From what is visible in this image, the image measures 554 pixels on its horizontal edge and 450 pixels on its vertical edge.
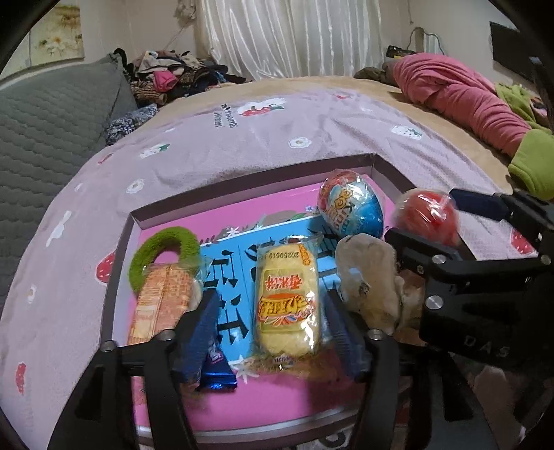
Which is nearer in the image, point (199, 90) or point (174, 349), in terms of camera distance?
point (174, 349)

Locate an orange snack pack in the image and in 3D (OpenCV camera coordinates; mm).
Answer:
(159, 305), at (-69, 41, 110)

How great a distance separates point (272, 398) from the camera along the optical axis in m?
0.108

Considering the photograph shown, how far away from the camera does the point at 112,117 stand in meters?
0.753

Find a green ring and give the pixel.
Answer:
(161, 246)

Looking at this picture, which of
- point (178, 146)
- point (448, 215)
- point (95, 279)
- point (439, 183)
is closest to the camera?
point (448, 215)

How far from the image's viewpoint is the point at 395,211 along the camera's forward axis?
0.481ft

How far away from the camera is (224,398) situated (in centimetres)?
10.9

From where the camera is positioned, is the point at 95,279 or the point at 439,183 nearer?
the point at 95,279

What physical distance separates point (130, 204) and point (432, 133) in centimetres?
58.2

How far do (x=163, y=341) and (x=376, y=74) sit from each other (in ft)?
5.471

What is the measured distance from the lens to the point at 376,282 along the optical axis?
9.7 cm

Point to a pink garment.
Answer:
(457, 97)

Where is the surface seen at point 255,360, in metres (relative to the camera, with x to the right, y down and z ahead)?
(-0.012, 0.083, 0.126)

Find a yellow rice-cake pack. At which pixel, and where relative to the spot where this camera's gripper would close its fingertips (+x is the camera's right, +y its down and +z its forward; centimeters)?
(287,297), offset (0.8, 0.1, -0.6)

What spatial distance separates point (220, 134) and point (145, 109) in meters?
0.941

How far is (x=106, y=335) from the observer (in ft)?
0.392

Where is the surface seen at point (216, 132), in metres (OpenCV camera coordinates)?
(-0.118, -0.217, 0.392)

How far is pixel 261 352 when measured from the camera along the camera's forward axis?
13.0 centimetres

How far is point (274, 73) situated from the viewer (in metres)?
1.744

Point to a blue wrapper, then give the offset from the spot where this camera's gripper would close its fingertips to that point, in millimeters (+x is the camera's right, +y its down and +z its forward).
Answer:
(215, 377), offset (-35, 49, -26)

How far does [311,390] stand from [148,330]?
106 mm
